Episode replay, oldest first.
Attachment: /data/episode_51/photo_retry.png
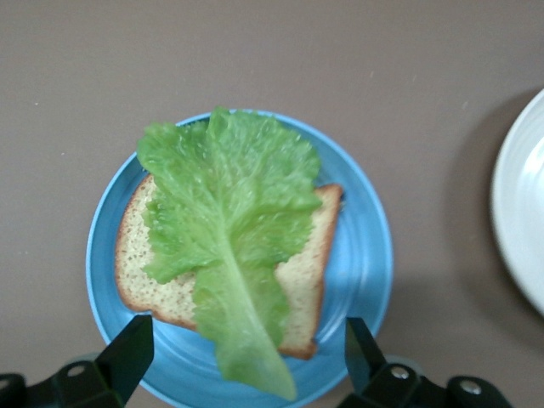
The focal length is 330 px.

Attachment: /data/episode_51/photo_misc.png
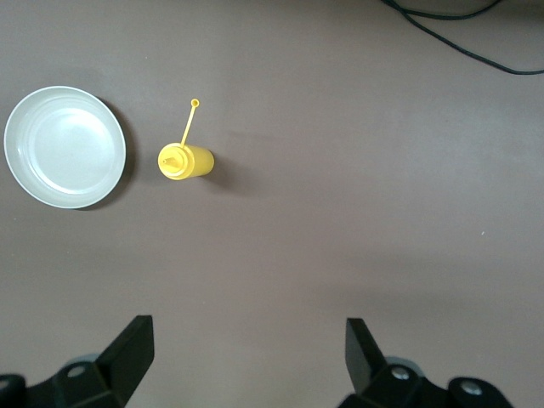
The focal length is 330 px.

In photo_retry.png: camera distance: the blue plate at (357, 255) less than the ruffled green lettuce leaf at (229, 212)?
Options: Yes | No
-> No
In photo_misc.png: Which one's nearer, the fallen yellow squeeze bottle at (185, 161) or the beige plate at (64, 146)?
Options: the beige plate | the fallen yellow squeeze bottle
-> the fallen yellow squeeze bottle
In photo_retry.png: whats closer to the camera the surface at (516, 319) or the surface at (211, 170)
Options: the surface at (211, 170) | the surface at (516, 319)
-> the surface at (211, 170)
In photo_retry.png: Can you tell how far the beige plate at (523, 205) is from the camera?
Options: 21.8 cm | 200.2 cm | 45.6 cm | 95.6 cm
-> 21.8 cm
